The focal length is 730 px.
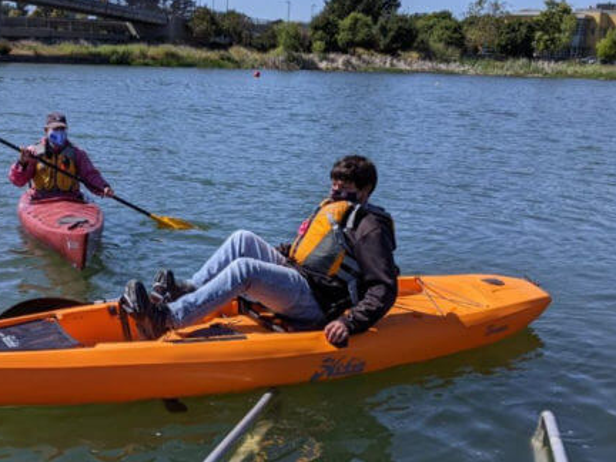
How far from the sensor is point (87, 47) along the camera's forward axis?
2286 inches

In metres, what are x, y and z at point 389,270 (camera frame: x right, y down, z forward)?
(0.55, 0.27, 5.15)

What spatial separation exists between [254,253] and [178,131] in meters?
15.5

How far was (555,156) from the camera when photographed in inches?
747

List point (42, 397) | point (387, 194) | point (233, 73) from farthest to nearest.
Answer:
point (233, 73) > point (387, 194) > point (42, 397)

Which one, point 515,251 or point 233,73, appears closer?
point 515,251

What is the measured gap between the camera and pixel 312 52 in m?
75.2

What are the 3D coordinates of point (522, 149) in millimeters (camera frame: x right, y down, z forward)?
(5553, -2139, 20113)

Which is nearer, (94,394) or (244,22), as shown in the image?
(94,394)

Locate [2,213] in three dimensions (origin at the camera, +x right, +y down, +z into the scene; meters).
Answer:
(-4.36, -0.26, 10.07)

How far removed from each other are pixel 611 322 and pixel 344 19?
74.1 meters

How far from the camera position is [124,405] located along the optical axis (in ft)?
16.2

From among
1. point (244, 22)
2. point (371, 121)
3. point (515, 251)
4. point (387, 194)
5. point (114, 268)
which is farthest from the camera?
point (244, 22)

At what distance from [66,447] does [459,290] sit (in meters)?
3.82

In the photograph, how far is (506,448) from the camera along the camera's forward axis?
5.00 m

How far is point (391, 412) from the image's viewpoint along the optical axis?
537cm

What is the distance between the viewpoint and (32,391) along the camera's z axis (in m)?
4.64

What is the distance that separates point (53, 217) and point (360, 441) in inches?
190

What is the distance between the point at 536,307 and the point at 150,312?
3.58 metres

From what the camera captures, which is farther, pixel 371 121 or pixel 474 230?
pixel 371 121

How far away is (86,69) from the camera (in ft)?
159

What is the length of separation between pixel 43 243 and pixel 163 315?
12.8 feet

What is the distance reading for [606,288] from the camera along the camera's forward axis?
8580mm
